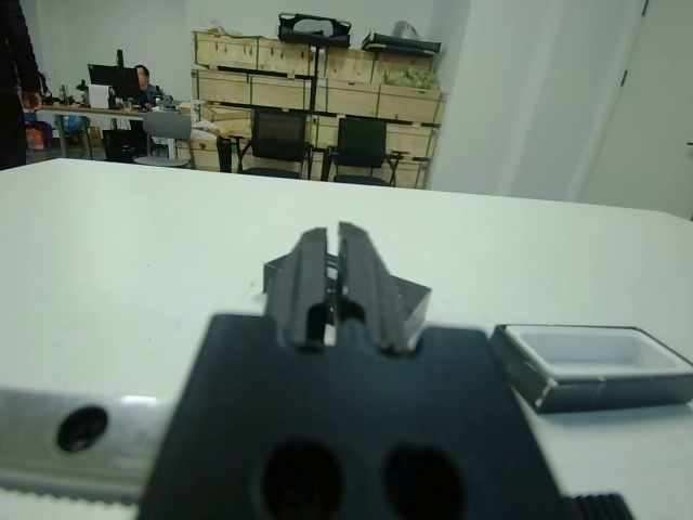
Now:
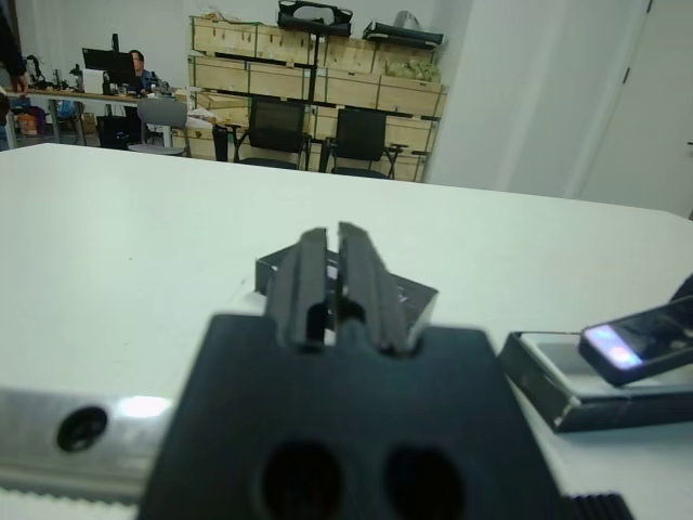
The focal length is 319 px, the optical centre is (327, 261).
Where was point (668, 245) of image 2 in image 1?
[663, 244]
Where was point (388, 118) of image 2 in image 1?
[388, 126]
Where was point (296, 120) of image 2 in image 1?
[297, 130]
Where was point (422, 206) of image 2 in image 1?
[421, 211]
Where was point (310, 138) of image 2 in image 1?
[312, 147]
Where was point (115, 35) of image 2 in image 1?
[119, 51]
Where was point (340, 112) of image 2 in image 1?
[341, 121]
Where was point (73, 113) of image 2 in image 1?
[79, 127]
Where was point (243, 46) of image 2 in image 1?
[244, 59]
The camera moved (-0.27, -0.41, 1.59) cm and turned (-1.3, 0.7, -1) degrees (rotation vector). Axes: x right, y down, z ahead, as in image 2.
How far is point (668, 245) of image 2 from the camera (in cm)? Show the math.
Match in image 1: (663, 244)
Lens distortion: too large to triangulate
Depth ≈ 47.6 cm
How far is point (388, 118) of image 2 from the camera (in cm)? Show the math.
Match in image 1: (388, 126)
Lens distortion: small
With the camera's turn undone = (388, 126) rotated by (1.3, -0.7, 1) degrees = (387, 119)
Disparity in x = 387 − 388 = -1 px, too small to triangulate
Depth ≈ 244.9 cm
